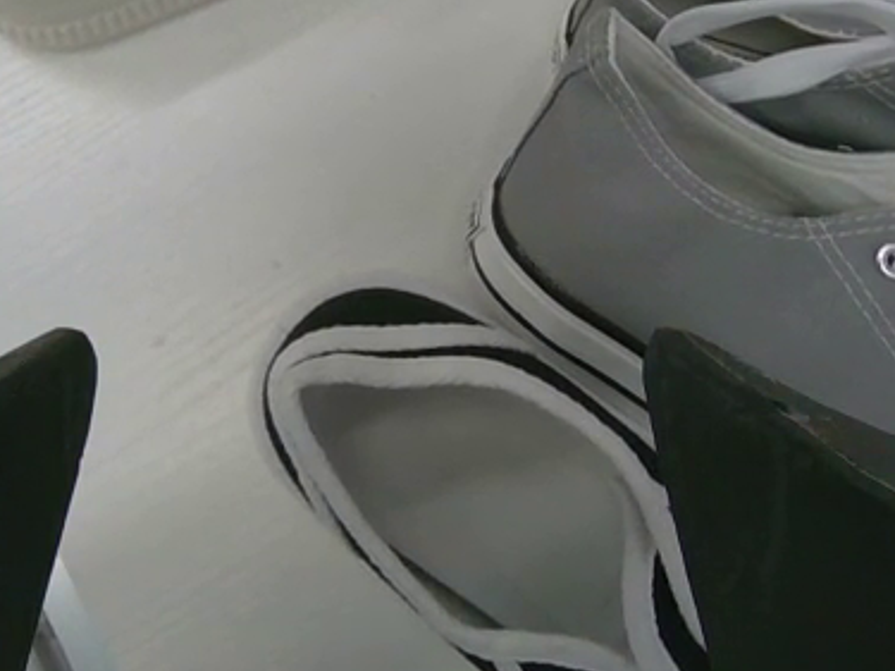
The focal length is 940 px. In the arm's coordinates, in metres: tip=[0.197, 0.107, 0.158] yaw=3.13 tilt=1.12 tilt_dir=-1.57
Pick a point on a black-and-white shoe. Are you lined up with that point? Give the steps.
Black-and-white shoe: at (461, 488)
Spot straight below the gripper: (372, 394)
Error right in the image: about 0.025 m
Error up in the image: about -0.023 m
Image right, in the arm's axes = (cos(yaw), sin(yaw)) = (cos(3.13), sin(3.13)) = (-1.000, 0.012)
Image up, in the arm's axes = (-sin(yaw), cos(yaw)) = (-0.012, -1.000)
Move = error right * image right + error up * image up = 0.025 * (-1.000, 0.012) + (-0.023) * (-0.012, -1.000) = (-0.025, 0.023) m
Goal = tip + move = (0.197, 0.107) + (-0.025, 0.023) = (0.172, 0.130) m
Distance to move = sqrt((-0.025)^2 + 0.023^2) = 0.034 m
Lined up (within 0.02 m)? 0.034 >= 0.02, so no
